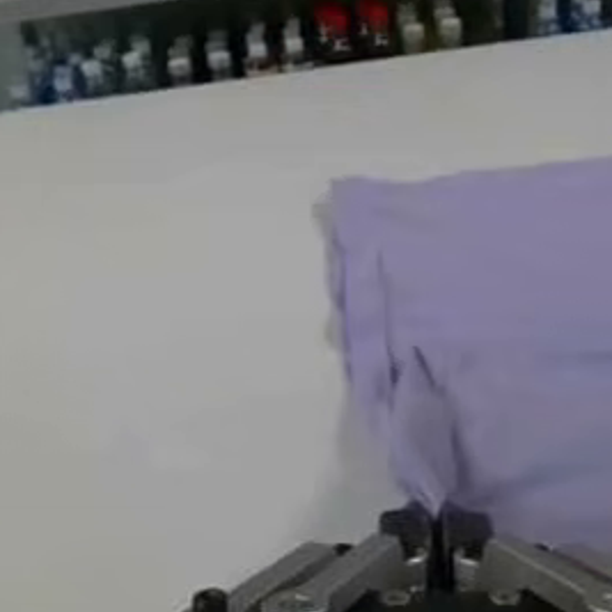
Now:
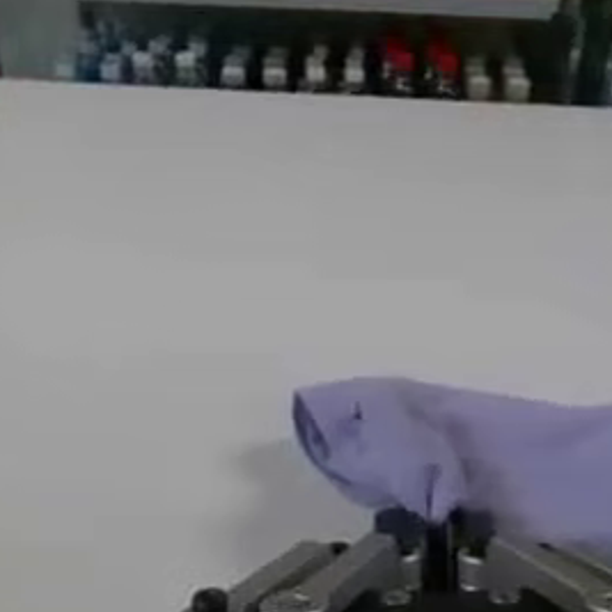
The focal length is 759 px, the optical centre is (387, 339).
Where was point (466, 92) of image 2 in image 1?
[402, 42]
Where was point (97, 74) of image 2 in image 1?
[51, 90]
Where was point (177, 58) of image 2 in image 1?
[124, 60]
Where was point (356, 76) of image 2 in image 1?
[295, 46]
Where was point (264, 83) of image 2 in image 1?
[211, 68]
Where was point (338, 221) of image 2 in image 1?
[290, 184]
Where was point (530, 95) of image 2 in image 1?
[463, 33]
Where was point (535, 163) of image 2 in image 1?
[451, 104]
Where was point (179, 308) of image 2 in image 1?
[175, 276]
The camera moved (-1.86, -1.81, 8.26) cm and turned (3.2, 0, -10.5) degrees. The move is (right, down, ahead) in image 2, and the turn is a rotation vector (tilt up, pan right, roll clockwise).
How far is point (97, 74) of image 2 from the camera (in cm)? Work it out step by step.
In image 1: (51, 90)
Lens distortion: small
Corrected for the turn = (51, 90) rotated by (-3.2, 0, 10.5) degrees = (103, 80)
Shift in x = 103 - 97 = 6 px, too small to triangulate
Depth by eye ≈ 132.0 cm
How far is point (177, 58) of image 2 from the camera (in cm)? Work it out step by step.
In image 1: (124, 60)
Lens distortion: small
Corrected for the turn = (124, 60) rotated by (-3.2, 0, 10.5) degrees = (180, 65)
Shift in y = 65 - 58 = 7 px, too small to triangulate
Depth by eye ≈ 131.2 cm
